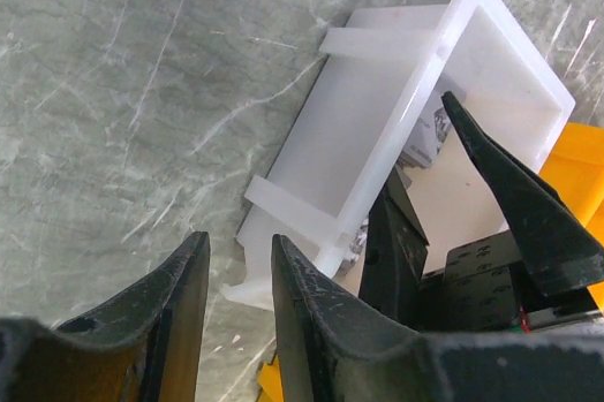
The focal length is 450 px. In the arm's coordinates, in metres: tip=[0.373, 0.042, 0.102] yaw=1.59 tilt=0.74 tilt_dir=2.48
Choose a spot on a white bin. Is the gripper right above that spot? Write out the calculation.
White bin: pixel (391, 52)
Going straight down, the gripper lands at: (157, 173)
Error right in the image ≈ 0.097 m
Error up in the image ≈ 0.057 m
Image right, in the arm's axes = (cos(yaw), sin(yaw)) = (cos(1.59), sin(1.59)) = (-0.019, 1.000)
Image up, in the arm's axes = (-sin(yaw), cos(yaw)) = (-1.000, -0.019)
Move = error right · image right + error up · image up = 0.097 · (-0.019, 1.000) + 0.057 · (-1.000, -0.019) = (-0.059, 0.096) m
Target = tip + move = (0.373, 0.042) + (-0.059, 0.096) = (0.314, 0.138) m
Distance to move = √((-0.059)² + 0.096²) = 0.113 m
Lined up (within 0.02 m)? 0.113 ≥ 0.02, so no
